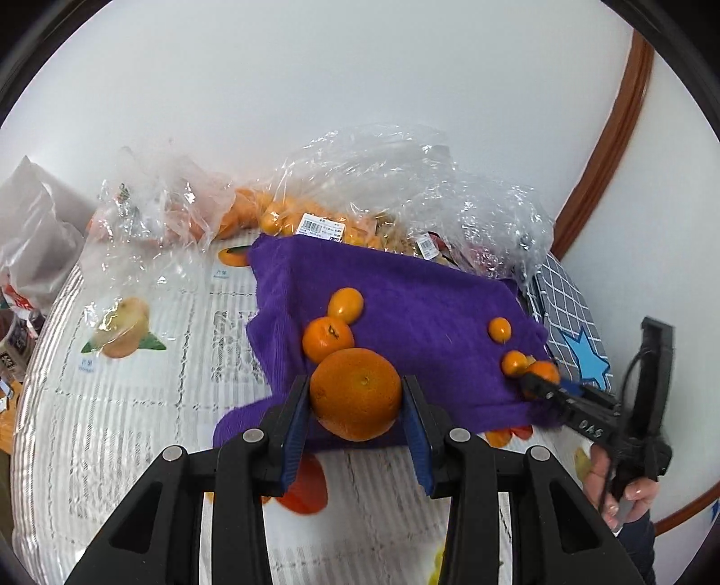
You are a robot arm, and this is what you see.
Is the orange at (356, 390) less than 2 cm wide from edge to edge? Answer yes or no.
No.
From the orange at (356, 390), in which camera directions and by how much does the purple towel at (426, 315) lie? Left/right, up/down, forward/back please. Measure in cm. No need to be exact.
right 8, up 2 and forward 23
